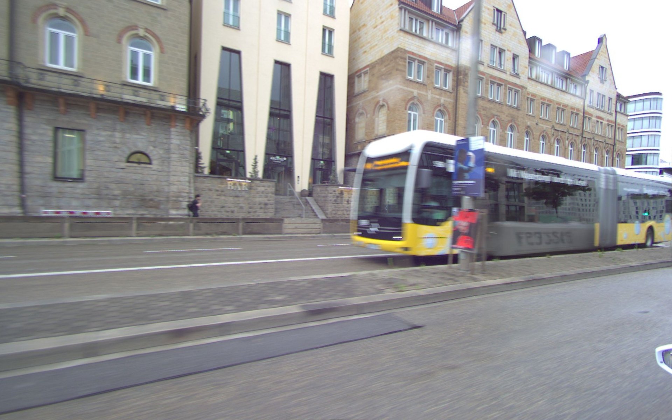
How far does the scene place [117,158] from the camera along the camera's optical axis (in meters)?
16.7

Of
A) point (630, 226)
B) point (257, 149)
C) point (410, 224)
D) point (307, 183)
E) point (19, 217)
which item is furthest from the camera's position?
point (307, 183)

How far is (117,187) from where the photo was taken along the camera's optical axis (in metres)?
16.7

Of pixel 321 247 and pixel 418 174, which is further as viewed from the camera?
pixel 321 247

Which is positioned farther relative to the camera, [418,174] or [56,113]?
[56,113]

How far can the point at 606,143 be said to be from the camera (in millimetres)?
43155

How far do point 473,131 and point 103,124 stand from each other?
55.8ft

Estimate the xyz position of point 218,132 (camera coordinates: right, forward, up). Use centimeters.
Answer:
(-842, 2410, 536)

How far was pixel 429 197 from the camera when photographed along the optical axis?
8699 mm

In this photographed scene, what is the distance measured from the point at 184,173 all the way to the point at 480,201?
1547 cm

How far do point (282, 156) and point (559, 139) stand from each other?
30.6 meters

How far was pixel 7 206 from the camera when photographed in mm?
14245

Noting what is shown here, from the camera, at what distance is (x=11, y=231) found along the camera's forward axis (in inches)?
472

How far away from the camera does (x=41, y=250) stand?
10245 millimetres

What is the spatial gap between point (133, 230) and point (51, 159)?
576 cm

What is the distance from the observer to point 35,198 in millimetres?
15171

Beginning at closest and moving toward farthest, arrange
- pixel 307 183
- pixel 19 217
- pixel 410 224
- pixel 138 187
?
pixel 410 224, pixel 19 217, pixel 138 187, pixel 307 183

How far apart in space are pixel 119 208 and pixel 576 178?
19.8 m

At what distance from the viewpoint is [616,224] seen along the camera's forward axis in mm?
14295

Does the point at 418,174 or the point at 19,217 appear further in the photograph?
the point at 19,217

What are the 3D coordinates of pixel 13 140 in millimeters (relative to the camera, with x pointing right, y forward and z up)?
(-13550, 14385, 2906)

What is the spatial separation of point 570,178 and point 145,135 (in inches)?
742

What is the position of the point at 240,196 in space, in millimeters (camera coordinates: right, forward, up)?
(-5786, 20440, 923)
